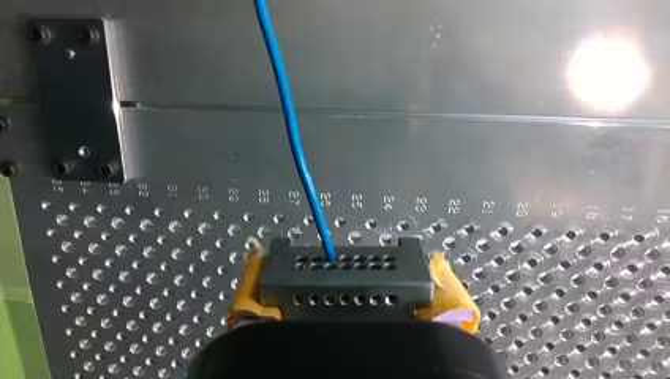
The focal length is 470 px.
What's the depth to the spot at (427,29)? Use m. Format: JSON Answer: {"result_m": 0.261}
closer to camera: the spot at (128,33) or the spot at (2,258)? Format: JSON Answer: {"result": "spot at (128,33)"}
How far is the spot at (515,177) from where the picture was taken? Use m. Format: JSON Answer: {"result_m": 0.282}
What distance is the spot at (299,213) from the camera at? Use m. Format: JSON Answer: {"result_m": 0.305}
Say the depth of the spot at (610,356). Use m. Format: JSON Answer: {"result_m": 0.314}
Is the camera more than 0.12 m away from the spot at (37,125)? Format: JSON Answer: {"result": true}
